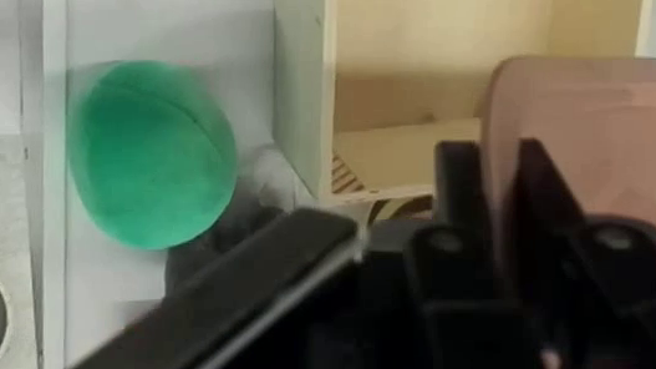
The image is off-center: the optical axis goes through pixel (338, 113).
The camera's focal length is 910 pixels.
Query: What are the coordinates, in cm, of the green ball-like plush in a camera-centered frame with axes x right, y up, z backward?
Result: [-6.0, -1.8, -31.1]
